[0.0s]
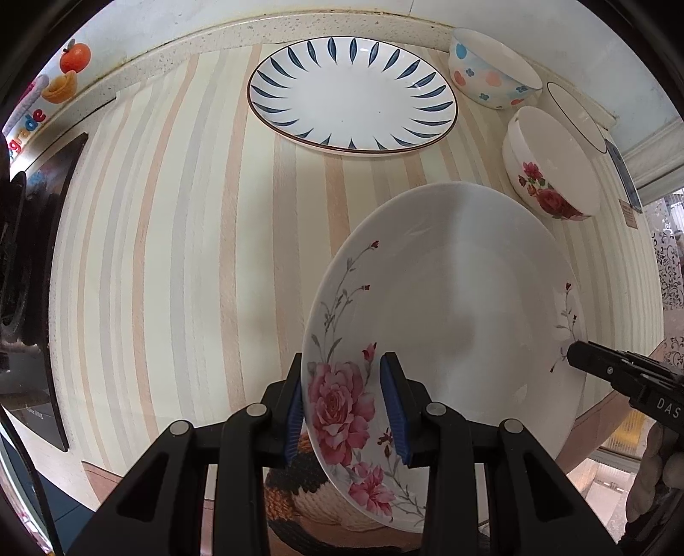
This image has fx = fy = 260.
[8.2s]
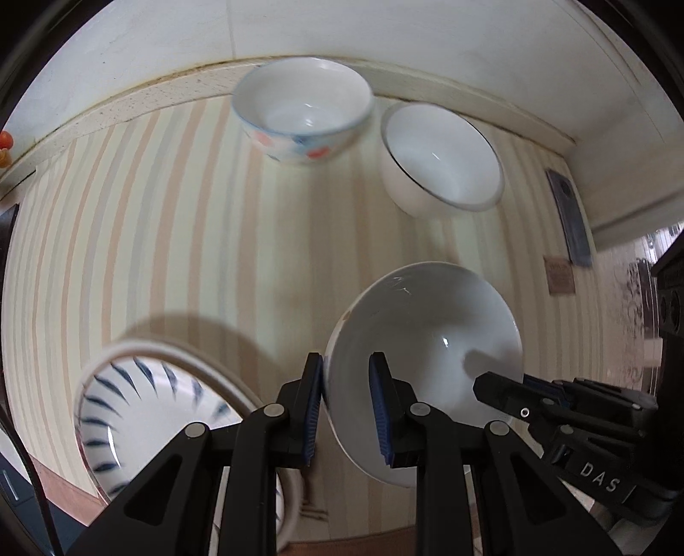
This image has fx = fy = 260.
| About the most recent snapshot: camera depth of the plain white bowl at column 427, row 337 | 0.153 metres |
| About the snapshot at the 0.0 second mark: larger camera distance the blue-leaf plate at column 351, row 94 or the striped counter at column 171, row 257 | The blue-leaf plate |
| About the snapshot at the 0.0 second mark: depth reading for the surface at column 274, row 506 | 0.146 metres |
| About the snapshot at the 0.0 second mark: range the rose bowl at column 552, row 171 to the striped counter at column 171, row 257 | 0.314 metres |
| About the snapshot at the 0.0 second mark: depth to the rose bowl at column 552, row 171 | 0.149 metres |
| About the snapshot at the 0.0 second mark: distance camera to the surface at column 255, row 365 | 0.165 metres |
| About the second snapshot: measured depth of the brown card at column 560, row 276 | 0.264 metres |
